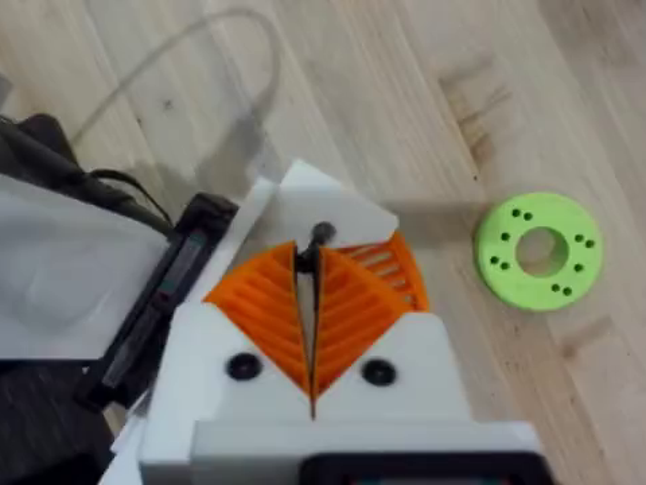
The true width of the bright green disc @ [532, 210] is 89 millimetres.
